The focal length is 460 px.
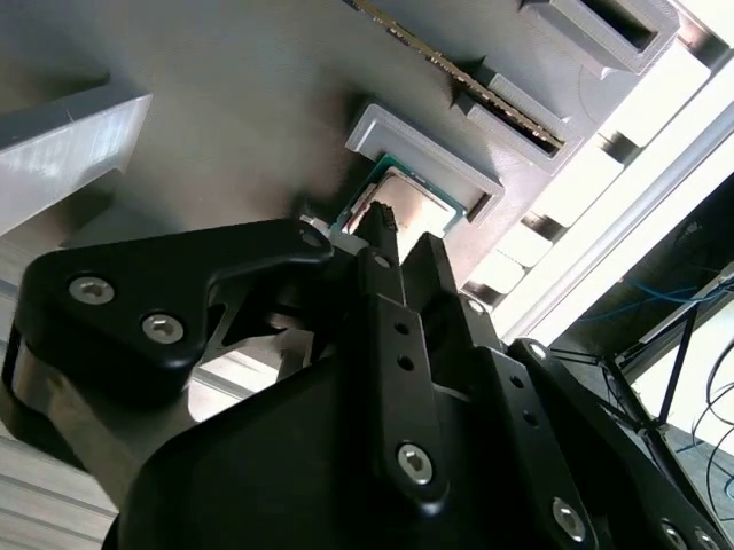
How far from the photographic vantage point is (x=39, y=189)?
0.414ft

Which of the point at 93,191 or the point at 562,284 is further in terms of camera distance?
the point at 562,284

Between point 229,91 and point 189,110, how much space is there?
0.02 m

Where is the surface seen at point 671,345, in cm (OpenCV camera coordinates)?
(74.7, 18.2, 109.9)

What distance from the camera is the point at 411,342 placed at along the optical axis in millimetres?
92

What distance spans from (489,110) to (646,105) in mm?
70

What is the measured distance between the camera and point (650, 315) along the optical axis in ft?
3.98

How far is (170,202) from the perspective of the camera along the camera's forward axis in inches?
7.16

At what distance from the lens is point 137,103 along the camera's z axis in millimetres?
158

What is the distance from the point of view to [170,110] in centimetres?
16.4

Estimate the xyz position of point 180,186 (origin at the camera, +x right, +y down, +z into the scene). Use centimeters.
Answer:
(-7.3, -3.3, 17.8)

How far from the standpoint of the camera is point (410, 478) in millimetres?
63

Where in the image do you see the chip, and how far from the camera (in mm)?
(419, 189), 162 mm

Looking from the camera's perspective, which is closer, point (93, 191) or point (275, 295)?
point (275, 295)

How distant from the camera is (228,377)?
0.24 meters

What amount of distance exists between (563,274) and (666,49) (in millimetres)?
92

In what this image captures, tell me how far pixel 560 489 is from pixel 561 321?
15.5 cm
